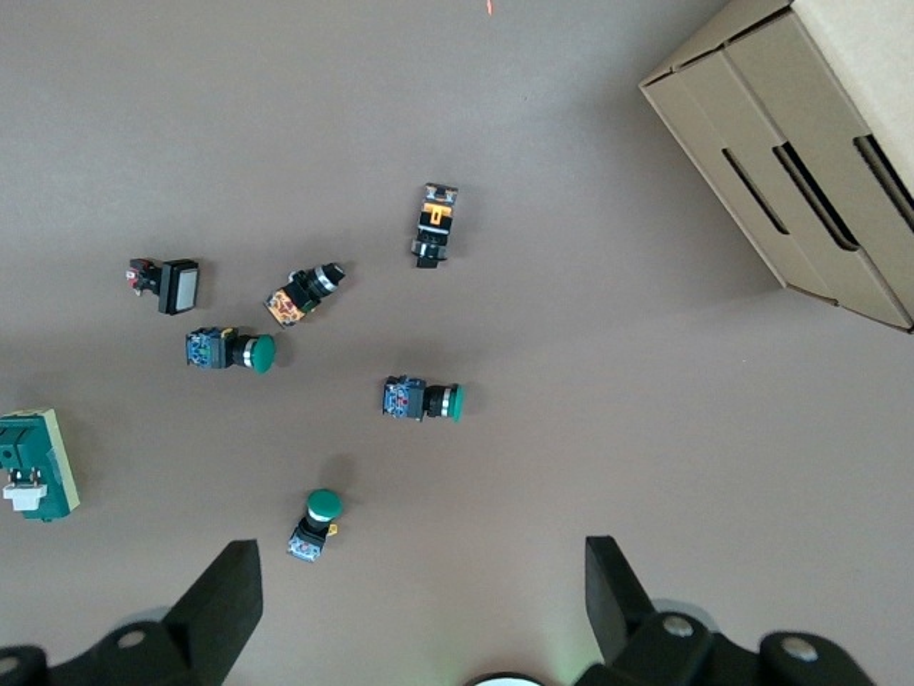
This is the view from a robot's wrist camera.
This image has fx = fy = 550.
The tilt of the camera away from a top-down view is 17 deg.
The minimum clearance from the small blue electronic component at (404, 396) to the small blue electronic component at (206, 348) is 114 millimetres.
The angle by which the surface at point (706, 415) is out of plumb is 90 deg.
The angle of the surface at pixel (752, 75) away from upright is 0 deg.
